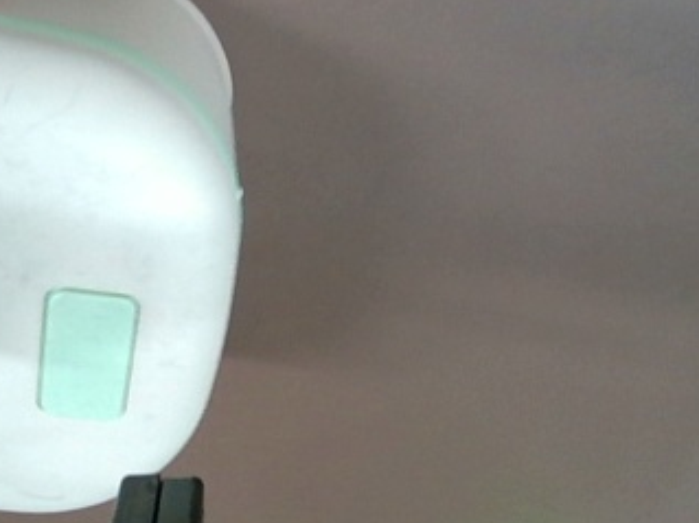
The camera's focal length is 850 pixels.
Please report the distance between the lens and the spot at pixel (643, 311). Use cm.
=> Depth: 47.4 cm.
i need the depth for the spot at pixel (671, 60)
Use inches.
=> Approximately 15.9 in.
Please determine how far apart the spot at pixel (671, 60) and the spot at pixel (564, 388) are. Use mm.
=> My estimate is 188 mm.
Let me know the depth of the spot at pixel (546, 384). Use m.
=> Somewhere near 0.492 m.
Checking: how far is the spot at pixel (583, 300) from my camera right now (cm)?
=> That's 46.6 cm.
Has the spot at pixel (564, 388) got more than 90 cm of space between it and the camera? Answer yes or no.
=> no
